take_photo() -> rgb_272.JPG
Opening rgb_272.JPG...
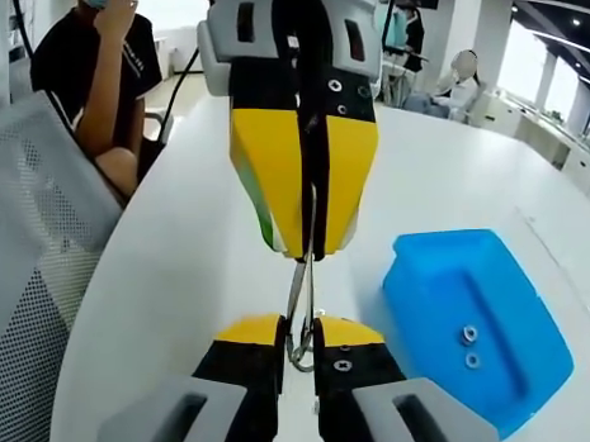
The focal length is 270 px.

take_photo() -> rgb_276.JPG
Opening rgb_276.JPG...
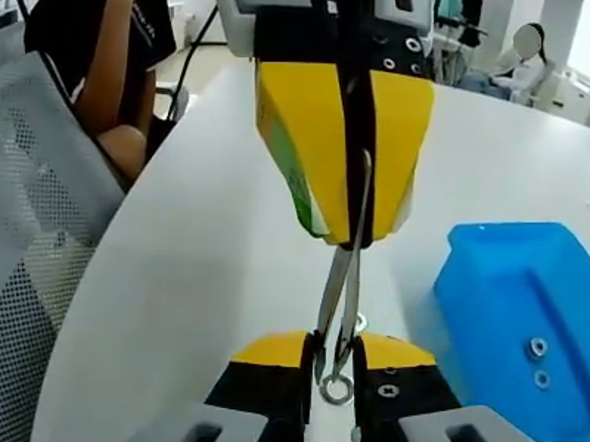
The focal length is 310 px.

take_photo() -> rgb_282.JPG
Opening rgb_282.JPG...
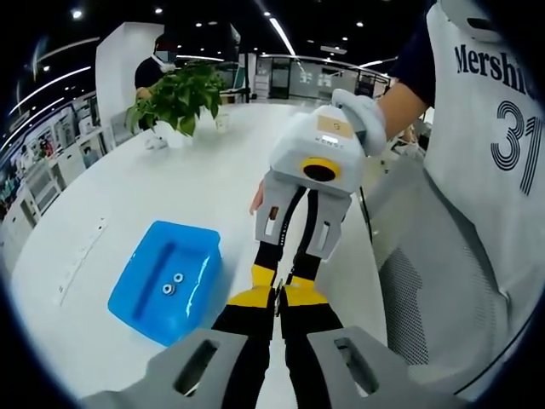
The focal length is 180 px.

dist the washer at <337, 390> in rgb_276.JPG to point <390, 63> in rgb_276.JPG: 15.6cm
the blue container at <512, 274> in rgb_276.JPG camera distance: 20.7cm
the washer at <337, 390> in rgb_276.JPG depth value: 15.0cm
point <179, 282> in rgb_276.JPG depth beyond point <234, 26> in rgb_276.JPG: 12.0cm
